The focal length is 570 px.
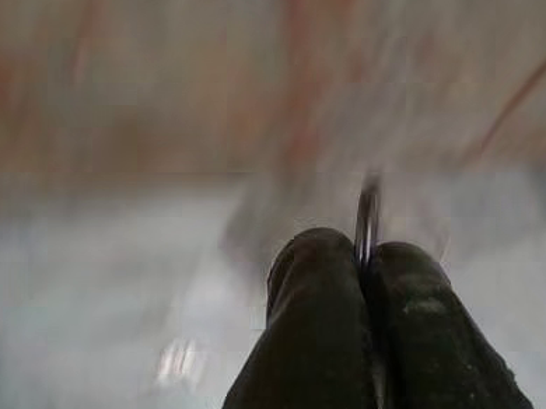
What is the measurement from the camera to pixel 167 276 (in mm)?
791

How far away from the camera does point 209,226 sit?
84.0 centimetres

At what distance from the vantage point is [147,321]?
2.472ft

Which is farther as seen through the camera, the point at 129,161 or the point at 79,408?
the point at 79,408

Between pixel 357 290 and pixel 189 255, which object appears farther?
pixel 189 255

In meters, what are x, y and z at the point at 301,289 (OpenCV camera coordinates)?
(0.004, 0.011, 0.072)

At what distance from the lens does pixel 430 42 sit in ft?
1.373

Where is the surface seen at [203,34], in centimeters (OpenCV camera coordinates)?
(-4.3, -10.7, 36.6)

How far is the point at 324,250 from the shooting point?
0.083m

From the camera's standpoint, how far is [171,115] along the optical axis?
43.2 cm

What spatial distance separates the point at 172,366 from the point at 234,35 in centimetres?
48.8

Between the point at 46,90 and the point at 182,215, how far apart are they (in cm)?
46.7

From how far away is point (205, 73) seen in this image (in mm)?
398

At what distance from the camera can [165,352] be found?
73.6 cm

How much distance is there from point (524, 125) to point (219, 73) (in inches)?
13.34

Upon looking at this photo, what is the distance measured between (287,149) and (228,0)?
0.180m

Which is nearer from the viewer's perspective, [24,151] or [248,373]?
[248,373]
